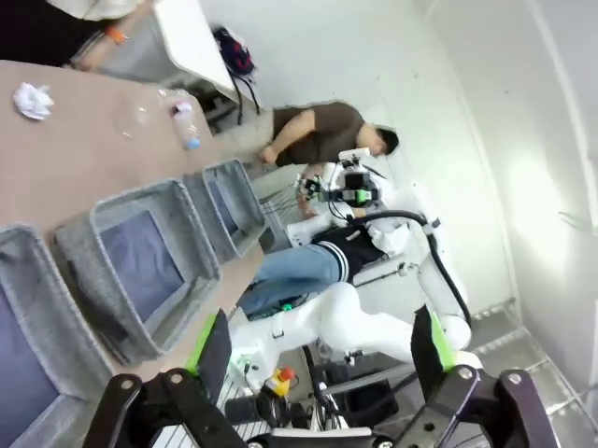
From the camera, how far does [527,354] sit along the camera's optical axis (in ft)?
10.498

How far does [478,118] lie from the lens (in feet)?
10.222

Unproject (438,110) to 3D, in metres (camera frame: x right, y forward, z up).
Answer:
(1.433, 3.221, 1.249)

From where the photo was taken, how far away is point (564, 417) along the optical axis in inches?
86.18

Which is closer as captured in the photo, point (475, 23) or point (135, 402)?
point (135, 402)

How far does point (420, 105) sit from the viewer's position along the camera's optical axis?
10.584 ft

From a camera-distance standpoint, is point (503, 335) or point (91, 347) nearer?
point (91, 347)

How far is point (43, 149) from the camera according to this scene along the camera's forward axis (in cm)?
38.6

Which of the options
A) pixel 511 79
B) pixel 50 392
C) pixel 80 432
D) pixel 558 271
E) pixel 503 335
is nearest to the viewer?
pixel 80 432

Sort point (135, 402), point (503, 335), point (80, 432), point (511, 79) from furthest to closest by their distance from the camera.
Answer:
point (503, 335)
point (511, 79)
point (80, 432)
point (135, 402)

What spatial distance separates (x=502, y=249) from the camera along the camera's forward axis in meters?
3.569

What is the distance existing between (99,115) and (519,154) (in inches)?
126.51

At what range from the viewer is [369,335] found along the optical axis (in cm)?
82.2

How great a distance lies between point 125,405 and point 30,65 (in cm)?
58.4

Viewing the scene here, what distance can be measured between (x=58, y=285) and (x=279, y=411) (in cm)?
94.7

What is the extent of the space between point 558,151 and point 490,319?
2513mm

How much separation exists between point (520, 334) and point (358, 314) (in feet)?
12.656

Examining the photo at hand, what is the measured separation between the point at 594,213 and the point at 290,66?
119.47 inches

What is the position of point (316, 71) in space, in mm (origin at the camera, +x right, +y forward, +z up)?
(143, 3212, 1615)

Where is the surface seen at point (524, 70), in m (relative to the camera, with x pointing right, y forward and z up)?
(1.738, 2.034, 1.243)

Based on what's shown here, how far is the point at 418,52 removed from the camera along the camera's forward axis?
3.067 metres

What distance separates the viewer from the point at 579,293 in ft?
7.160

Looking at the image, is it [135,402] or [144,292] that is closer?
[135,402]
